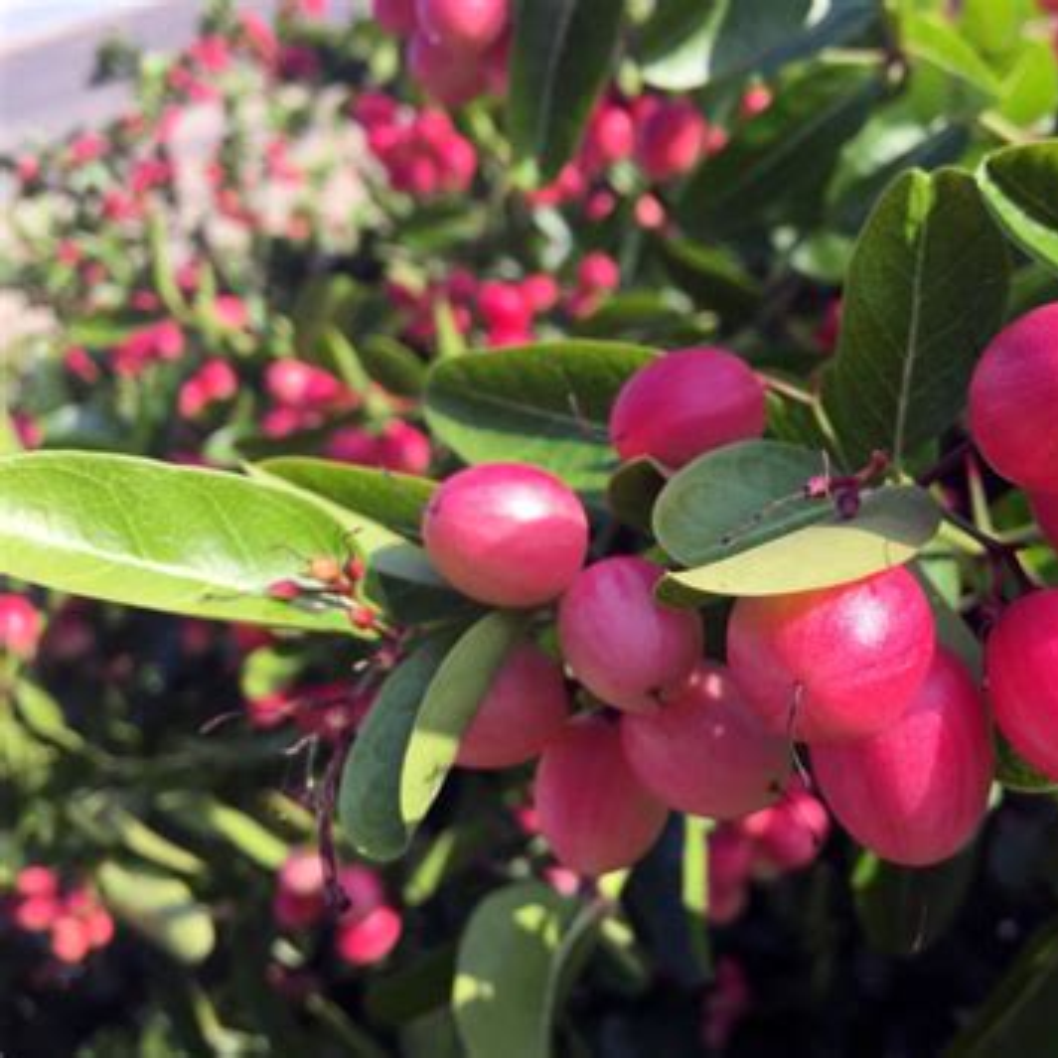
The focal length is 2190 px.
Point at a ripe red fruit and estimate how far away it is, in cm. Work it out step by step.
Position in the image: (916, 773)
Endpoints: (865, 847), (973, 686)
Size in the image = sqrt((973 - 865)^2 + (847 - 686)^2) = 194 px
Real size ≈ 1.9 cm
Distance from the camera = focal length * real size / size in the image = 2190 * 1.9 / 194 = 21.4 cm
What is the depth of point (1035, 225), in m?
0.237
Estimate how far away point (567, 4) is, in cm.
31.8
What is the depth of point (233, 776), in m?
0.449
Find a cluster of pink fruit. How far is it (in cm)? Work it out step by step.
Position in the image: (353, 922)
Endpoints: (281, 874), (397, 940)
Size in the image = sqrt((397 - 281)^2 + (940 - 874)^2) = 133 px
Real size ≈ 2.5 cm
Distance from the camera = focal length * real size / size in the image = 2190 * 2.5 / 133 = 41.2 cm
